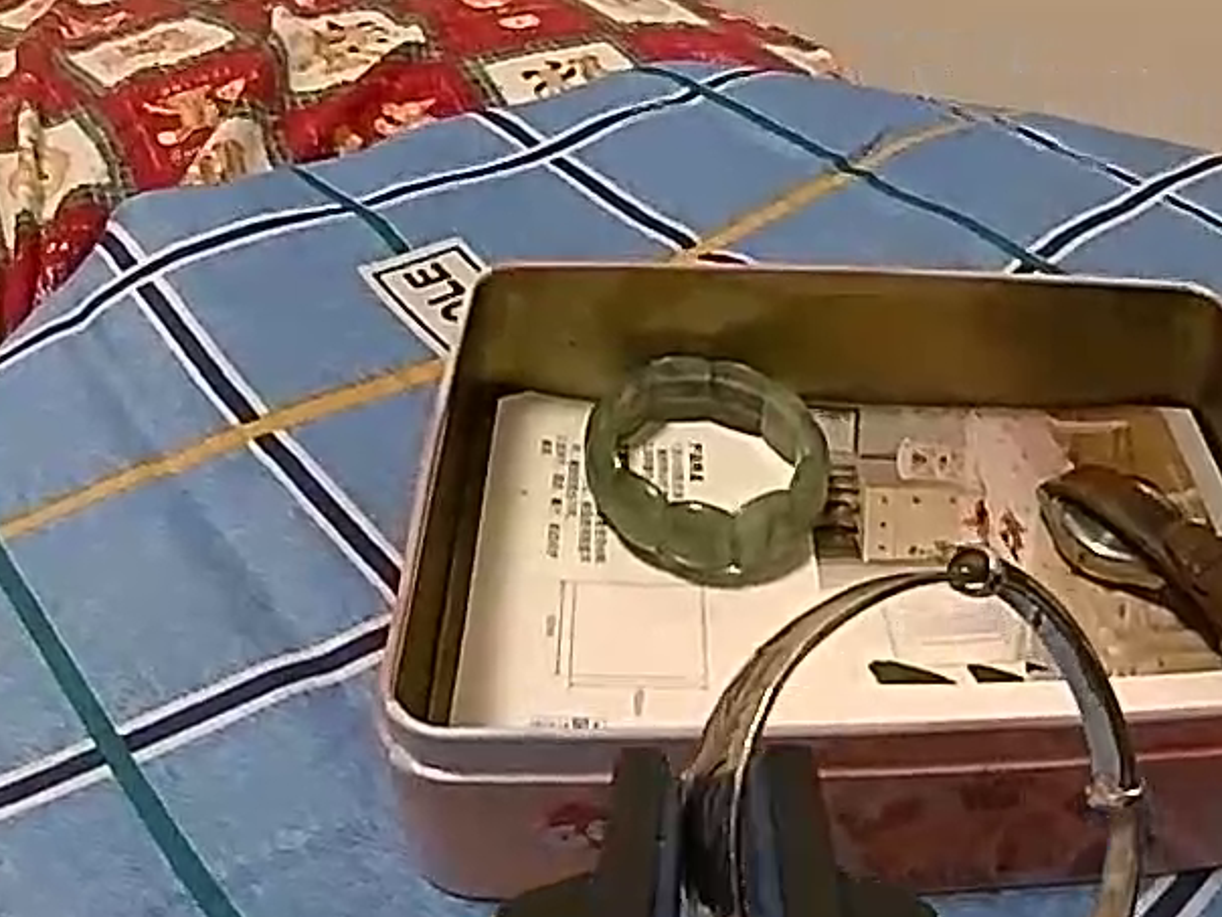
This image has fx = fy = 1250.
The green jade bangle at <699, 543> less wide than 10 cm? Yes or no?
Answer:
yes
